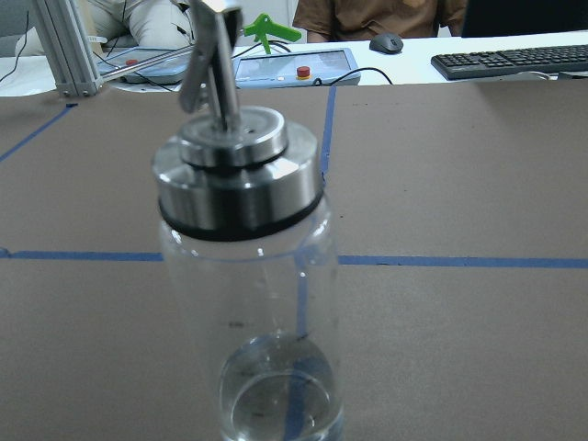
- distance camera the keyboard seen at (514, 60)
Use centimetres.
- Around 95.6 centimetres.
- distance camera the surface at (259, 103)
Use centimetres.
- Around 61.7 centimetres.
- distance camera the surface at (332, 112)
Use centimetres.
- Around 57.4 centimetres.
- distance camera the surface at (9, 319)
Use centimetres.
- Around 30.2 centimetres.
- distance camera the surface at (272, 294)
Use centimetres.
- Around 13.6 centimetres.
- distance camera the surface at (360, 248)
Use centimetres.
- Around 34.3 centimetres.
